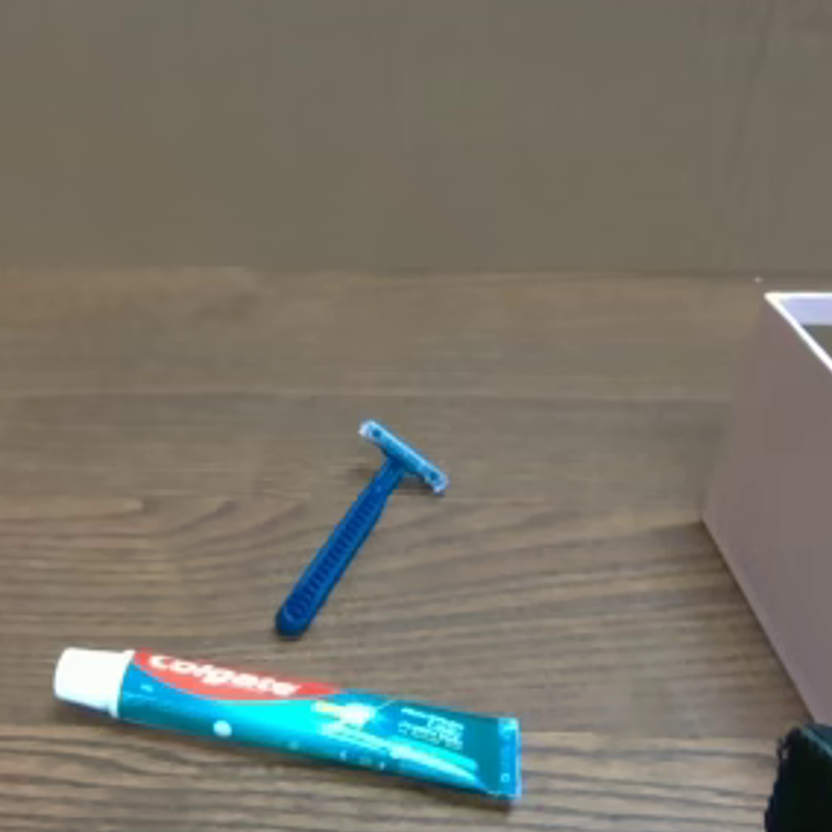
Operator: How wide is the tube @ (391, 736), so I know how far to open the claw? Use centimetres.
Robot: That'd be about 2.1 cm.
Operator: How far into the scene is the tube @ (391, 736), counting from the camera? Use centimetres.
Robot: Somewhere near 28.2 cm.
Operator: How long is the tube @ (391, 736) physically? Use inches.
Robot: Probably 5.6 in.
